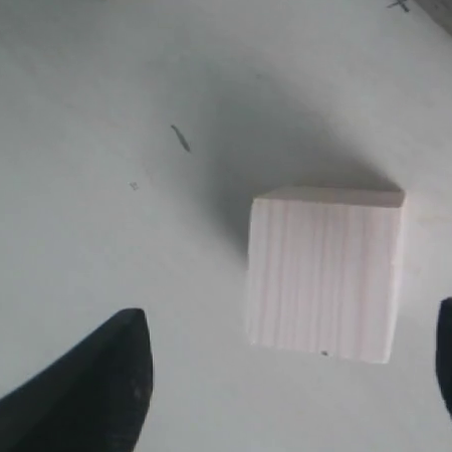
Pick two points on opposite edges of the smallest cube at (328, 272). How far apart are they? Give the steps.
Real size ≈ 4.7 cm
Edges: (249, 267), (394, 277)
Size in pixels = √((394 - 249)² + (277 - 267)²) = 145 px
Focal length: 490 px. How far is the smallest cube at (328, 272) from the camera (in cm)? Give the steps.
Distance = focal length · real size / size in pixels = 490 · 4.7 / 145 = 15.9 cm
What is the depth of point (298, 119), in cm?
20.9
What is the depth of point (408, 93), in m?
0.197
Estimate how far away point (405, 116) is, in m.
0.198
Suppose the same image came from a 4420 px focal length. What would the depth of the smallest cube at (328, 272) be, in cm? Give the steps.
Distance = focal length · real size / size in pixels = 4420 · 4.7 / 145 = 143.3 cm
